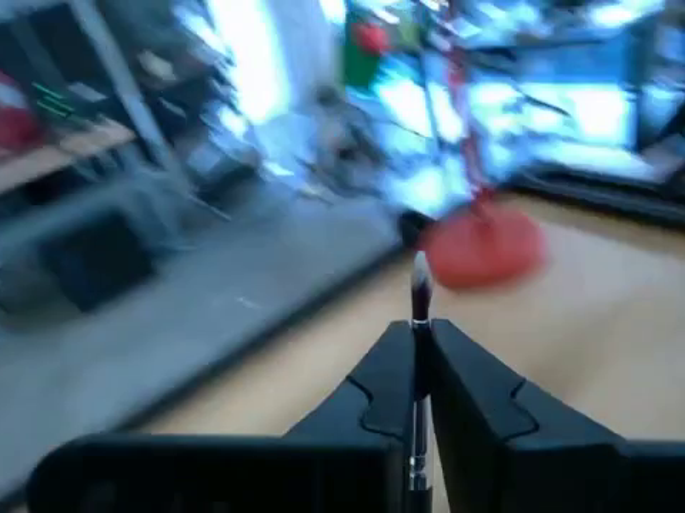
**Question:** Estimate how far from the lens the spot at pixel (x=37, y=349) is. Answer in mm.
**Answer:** The camera is 2498 mm from the spot at pixel (x=37, y=349).

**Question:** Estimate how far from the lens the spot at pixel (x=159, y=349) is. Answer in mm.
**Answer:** The camera is 2198 mm from the spot at pixel (x=159, y=349).

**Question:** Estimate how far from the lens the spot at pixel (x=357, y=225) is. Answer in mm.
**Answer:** The camera is 2700 mm from the spot at pixel (x=357, y=225).

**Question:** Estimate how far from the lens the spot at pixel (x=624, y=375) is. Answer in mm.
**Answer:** The camera is 378 mm from the spot at pixel (x=624, y=375).

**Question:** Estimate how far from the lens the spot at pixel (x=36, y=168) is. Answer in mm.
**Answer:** The camera is 2755 mm from the spot at pixel (x=36, y=168).

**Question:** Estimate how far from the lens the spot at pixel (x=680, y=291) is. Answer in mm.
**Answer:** The camera is 435 mm from the spot at pixel (x=680, y=291).

